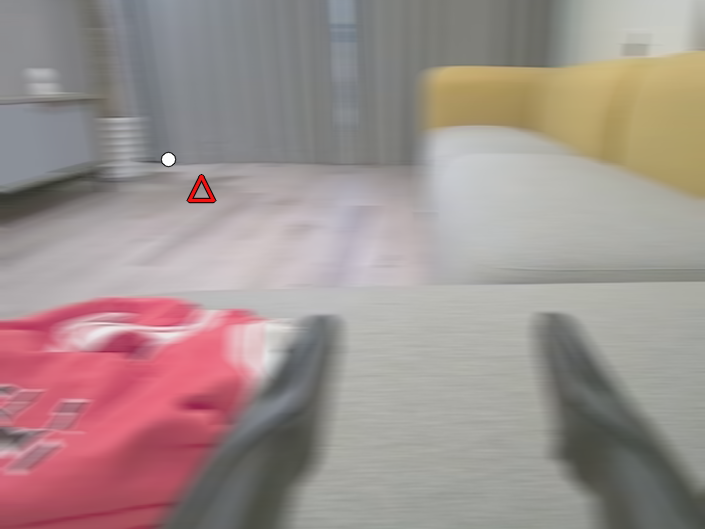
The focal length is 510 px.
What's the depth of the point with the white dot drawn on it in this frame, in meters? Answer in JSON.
{"result_m": 3.97}
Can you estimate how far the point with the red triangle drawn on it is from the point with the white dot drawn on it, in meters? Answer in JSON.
{"result_m": 1.11}
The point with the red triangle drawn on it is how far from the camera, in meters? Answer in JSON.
{"result_m": 3.03}
